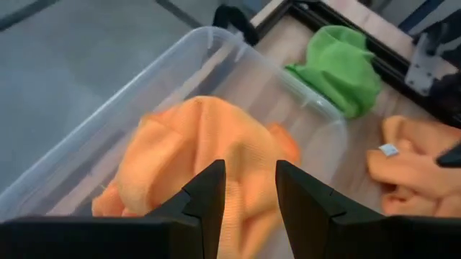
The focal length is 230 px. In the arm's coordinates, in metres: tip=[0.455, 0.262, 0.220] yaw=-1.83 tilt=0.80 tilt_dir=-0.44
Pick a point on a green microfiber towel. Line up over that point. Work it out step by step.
Green microfiber towel: at (338, 73)
Where the gripper would land: (210, 216)
Error right in the picture: about 0.200 m
Error up in the picture: about 0.222 m
Picture right, in the arm's axes = (cos(yaw), sin(yaw)) = (cos(-1.83), sin(-1.83)) = (-0.256, -0.967)
Picture up, in the arm's axes = (-sin(yaw), cos(yaw)) = (0.967, -0.256)
Move = error right * picture right + error up * picture up = 0.200 * (-0.256, -0.967) + 0.222 * (0.967, -0.256) = (0.163, -0.250) m
Target = tip + move = (0.455, 0.262) + (0.163, -0.250) = (0.618, 0.012) m
Distance to move = sqrt(0.163^2 + (-0.250)^2) = 0.298 m
Lined up to begin with (within 0.02 m)? 0.298 >= 0.02, so no
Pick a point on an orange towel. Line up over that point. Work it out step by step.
Orange towel: at (425, 195)
Where the gripper would land: (210, 216)
Error right in the picture: about 0.327 m
Error up in the picture: about 0.031 m
Picture right, in the arm's axes = (cos(yaw), sin(yaw)) = (cos(-1.83), sin(-1.83)) = (-0.256, -0.967)
Picture up, in the arm's axes = (-sin(yaw), cos(yaw)) = (0.967, -0.256)
Move = error right * picture right + error up * picture up = 0.327 * (-0.256, -0.967) + 0.031 * (0.967, -0.256) = (-0.054, -0.324) m
Target = tip + move = (0.455, 0.262) + (-0.054, -0.324) = (0.401, -0.062) m
Distance to move = sqrt((-0.054)^2 + (-0.324)^2) = 0.328 m
Lined up to begin with (within 0.02 m)? 0.328 >= 0.02, so no
